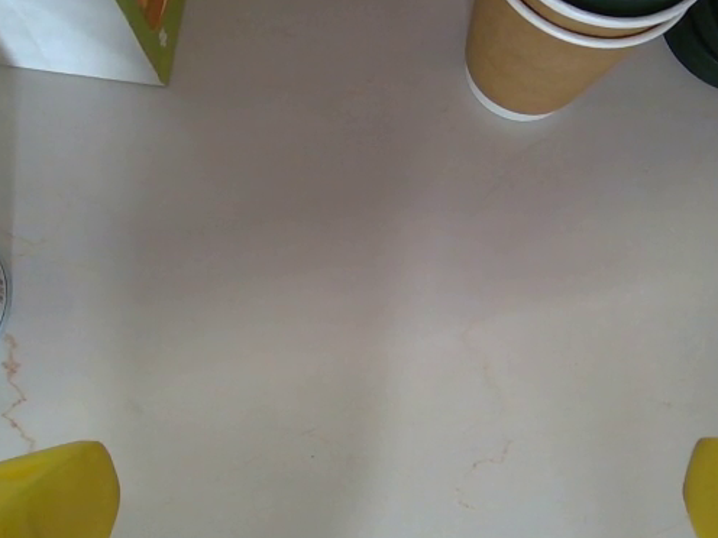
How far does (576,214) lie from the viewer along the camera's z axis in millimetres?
289

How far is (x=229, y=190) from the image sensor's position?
28.1 centimetres

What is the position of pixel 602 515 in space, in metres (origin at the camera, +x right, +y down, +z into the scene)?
(0.113, 0.115, 0.259)

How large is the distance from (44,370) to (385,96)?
0.208 metres

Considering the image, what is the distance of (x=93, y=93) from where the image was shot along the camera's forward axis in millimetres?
287

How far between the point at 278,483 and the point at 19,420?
116 mm

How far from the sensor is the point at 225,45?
0.296m

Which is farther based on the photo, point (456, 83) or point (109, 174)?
point (456, 83)

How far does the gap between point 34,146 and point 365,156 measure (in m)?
0.160

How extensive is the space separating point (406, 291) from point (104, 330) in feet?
0.458

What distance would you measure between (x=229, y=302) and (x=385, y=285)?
74 mm

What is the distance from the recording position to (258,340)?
0.267 m

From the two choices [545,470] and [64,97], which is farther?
[64,97]

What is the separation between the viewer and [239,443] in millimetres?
258

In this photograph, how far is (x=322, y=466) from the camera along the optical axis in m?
0.258

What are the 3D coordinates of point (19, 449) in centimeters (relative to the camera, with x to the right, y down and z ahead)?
(-14.6, 7.8, 25.3)

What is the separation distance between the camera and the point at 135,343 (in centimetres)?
26.4

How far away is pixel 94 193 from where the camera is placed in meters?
0.277

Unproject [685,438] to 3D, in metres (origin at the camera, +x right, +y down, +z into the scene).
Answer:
(0.159, 0.083, 0.268)

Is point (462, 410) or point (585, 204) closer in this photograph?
point (462, 410)
